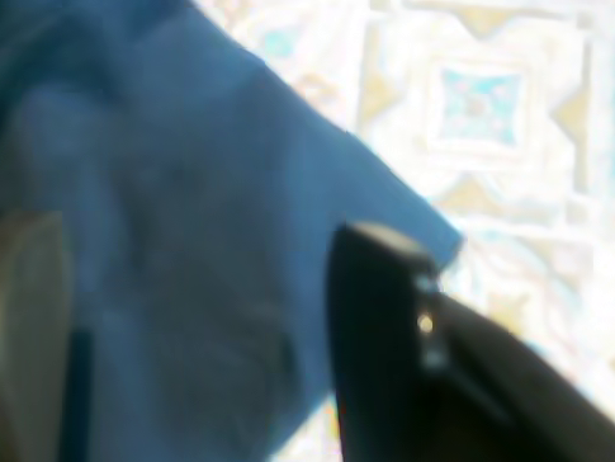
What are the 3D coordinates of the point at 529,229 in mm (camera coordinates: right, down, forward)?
(73, 0, 252)

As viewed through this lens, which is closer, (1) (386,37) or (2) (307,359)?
(2) (307,359)

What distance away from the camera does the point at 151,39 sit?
21.9 cm

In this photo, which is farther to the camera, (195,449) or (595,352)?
(595,352)

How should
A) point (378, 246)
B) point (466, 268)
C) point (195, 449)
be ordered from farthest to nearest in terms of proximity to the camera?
point (466, 268) > point (195, 449) > point (378, 246)

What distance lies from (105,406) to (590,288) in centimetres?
16.5

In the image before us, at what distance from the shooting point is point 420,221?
0.799 feet

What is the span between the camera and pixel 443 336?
87 mm

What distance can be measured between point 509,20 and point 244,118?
11.1 cm

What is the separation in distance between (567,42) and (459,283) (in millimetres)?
98

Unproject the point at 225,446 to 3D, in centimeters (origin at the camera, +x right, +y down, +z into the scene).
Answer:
(-2.3, 6.1, 19.2)

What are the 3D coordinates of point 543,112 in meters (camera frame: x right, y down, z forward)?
(0.079, -0.040, 0.264)

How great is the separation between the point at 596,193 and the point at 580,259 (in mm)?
24

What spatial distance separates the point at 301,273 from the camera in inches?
8.03

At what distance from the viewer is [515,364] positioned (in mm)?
83

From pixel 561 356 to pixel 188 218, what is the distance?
13.1cm

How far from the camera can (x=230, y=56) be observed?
0.229 m

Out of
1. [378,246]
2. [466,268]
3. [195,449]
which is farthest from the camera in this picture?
[466,268]

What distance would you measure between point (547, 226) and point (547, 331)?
36 millimetres

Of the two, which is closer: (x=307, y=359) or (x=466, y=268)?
(x=307, y=359)

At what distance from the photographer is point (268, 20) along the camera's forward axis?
251 millimetres

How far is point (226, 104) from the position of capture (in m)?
0.216

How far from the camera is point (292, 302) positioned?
0.660 feet
